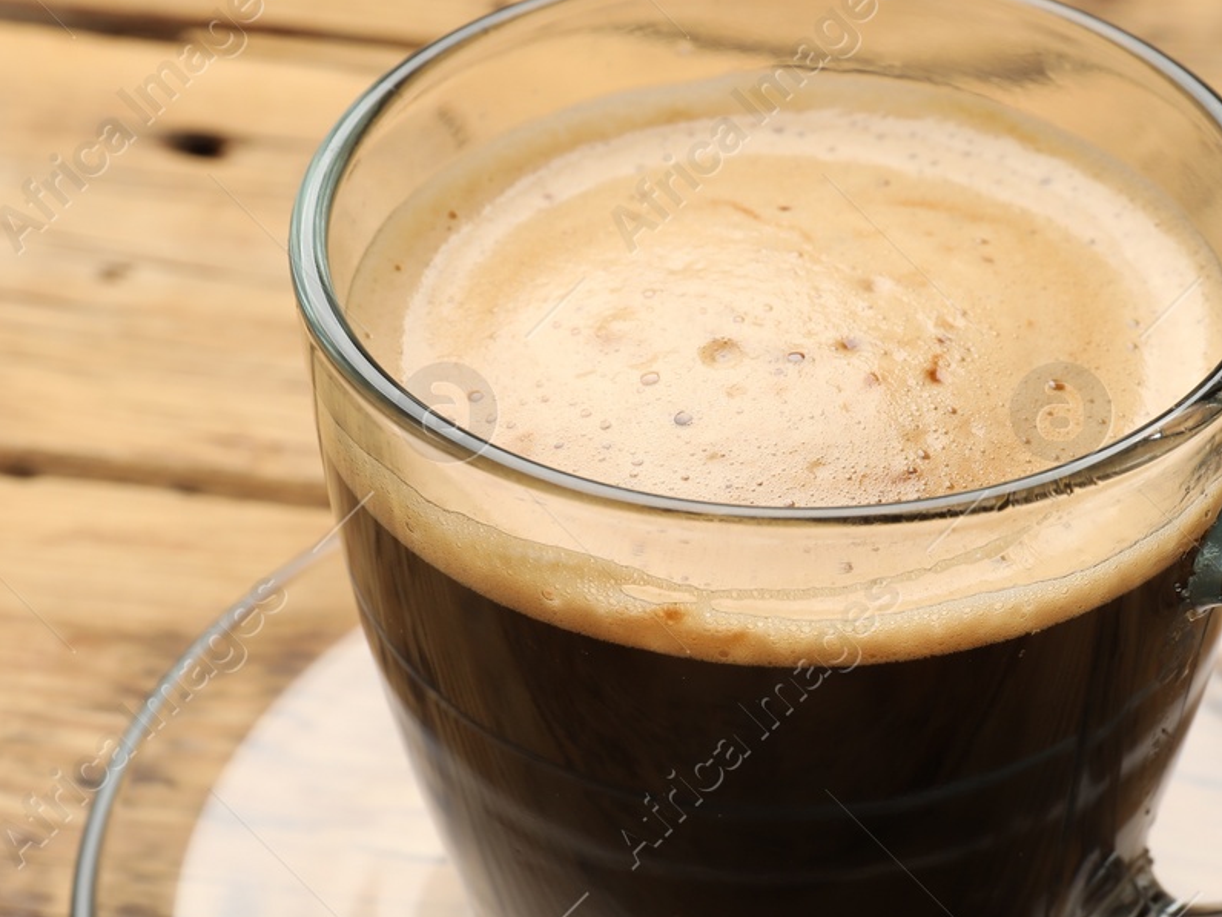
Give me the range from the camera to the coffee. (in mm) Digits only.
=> 278
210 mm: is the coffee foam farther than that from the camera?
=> yes
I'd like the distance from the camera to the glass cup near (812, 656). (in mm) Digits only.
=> 274
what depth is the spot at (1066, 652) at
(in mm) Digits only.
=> 283
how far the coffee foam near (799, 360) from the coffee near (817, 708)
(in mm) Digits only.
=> 32
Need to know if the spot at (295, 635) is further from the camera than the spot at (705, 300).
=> yes
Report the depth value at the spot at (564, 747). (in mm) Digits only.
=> 290
